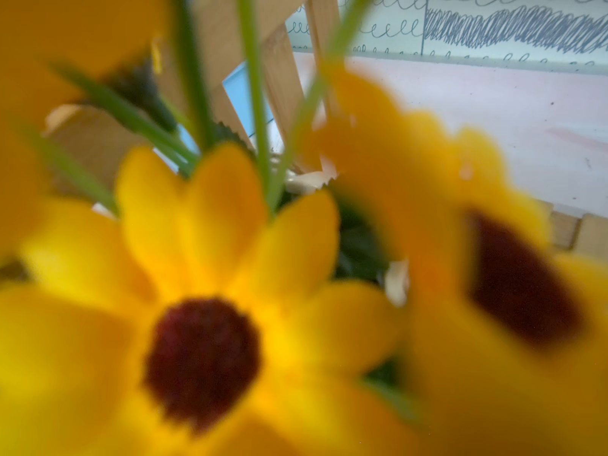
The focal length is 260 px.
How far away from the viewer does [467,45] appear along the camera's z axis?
0.275 meters

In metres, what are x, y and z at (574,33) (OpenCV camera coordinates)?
(0.225, -0.152, 0.228)

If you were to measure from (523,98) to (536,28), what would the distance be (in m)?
0.075

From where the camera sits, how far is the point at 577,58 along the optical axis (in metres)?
0.237

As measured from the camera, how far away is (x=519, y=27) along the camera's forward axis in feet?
0.798

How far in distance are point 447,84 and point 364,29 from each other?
0.141 m

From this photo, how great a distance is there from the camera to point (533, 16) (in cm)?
23.3

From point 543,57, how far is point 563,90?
0.202 feet

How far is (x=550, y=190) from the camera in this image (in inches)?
6.82

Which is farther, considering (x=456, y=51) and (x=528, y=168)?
(x=456, y=51)

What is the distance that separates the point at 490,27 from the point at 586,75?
89mm

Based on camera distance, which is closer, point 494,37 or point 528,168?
point 528,168

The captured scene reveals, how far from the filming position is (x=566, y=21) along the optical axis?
0.739 feet

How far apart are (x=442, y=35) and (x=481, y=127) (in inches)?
5.27

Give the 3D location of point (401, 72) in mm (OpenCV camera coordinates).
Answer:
(100, -150, 270)

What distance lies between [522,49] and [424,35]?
91mm

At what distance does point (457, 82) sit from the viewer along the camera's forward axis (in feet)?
0.795

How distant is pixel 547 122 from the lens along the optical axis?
201 millimetres

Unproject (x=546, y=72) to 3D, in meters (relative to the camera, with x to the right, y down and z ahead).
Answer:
(0.200, -0.120, 0.226)

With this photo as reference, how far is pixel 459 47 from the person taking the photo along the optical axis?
280 mm
